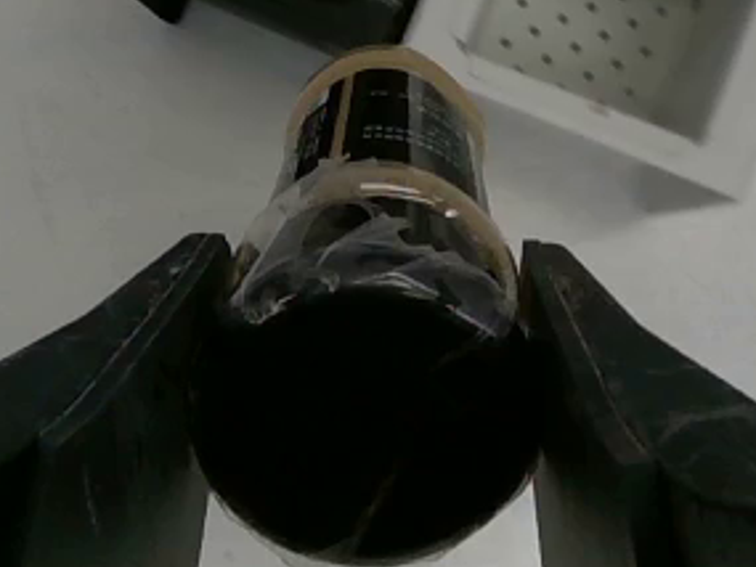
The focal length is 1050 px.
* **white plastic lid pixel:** can't see any white plastic lid
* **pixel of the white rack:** (754, 70)
